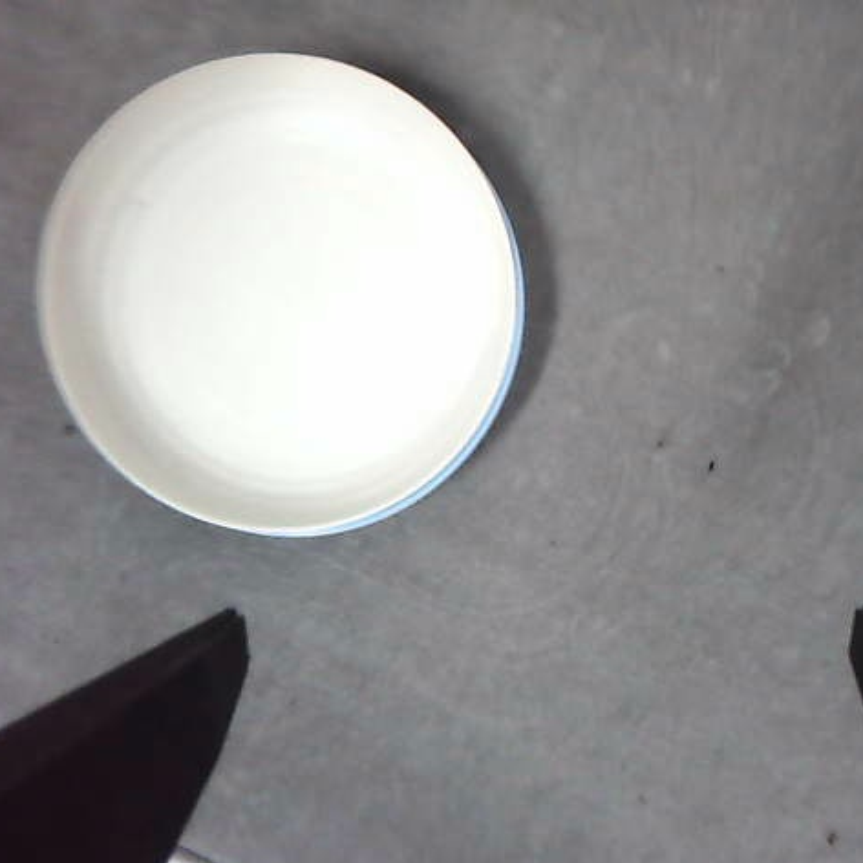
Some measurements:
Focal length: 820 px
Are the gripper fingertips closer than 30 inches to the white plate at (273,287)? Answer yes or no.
yes
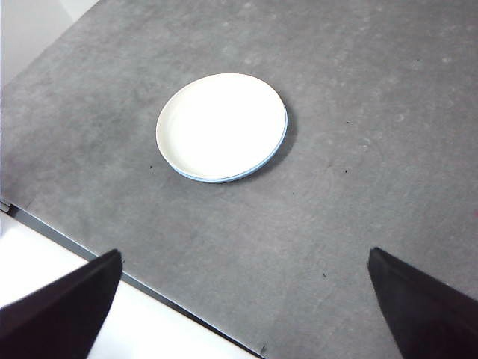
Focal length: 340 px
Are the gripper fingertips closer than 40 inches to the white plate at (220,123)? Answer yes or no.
yes
